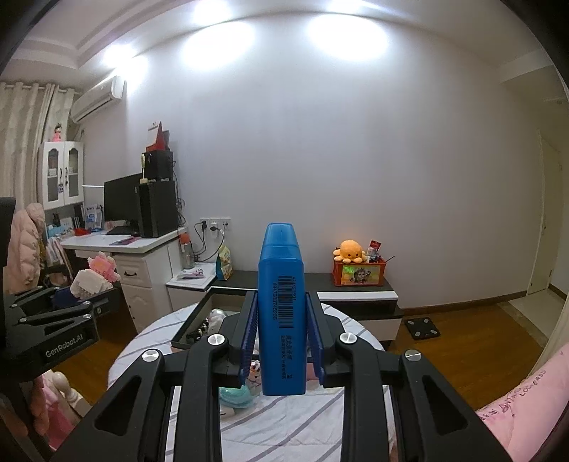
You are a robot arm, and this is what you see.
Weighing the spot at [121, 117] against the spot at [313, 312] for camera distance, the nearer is the spot at [313, 312].
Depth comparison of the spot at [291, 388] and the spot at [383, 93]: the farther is the spot at [383, 93].
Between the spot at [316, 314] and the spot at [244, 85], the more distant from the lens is the spot at [244, 85].
